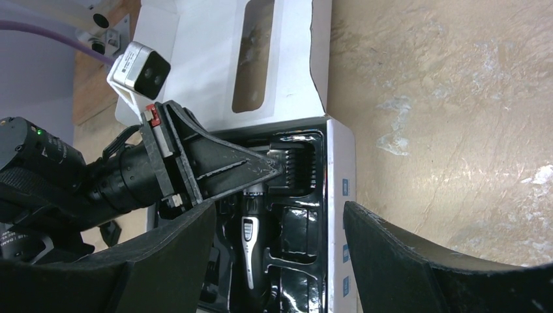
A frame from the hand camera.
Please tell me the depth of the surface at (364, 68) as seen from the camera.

29.8 cm

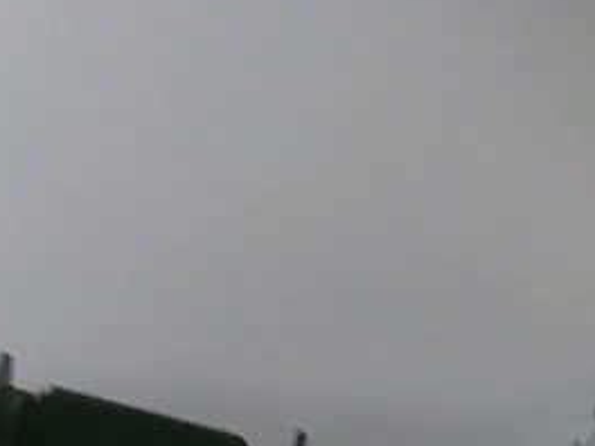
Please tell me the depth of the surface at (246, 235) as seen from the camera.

68.1 cm

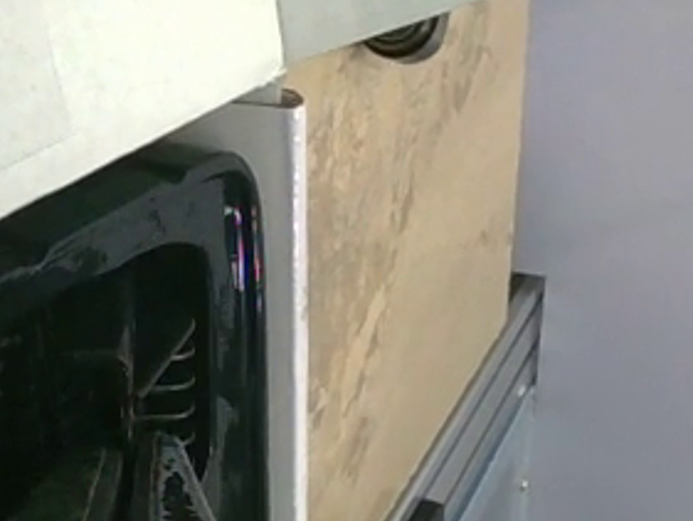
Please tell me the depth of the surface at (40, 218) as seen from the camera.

13.2 cm

